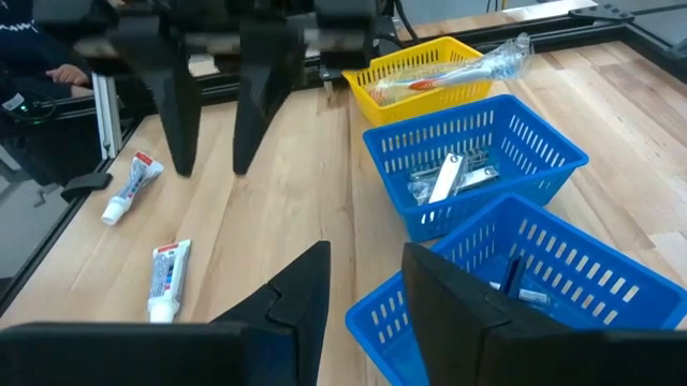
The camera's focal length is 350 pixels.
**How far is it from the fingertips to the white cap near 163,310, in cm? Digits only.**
23.6

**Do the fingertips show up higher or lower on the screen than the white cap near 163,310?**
higher

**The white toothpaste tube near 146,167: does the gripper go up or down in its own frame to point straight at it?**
down

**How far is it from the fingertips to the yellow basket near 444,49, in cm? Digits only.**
42.1

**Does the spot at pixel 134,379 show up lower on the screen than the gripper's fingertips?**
yes

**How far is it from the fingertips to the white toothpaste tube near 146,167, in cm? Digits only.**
40.2

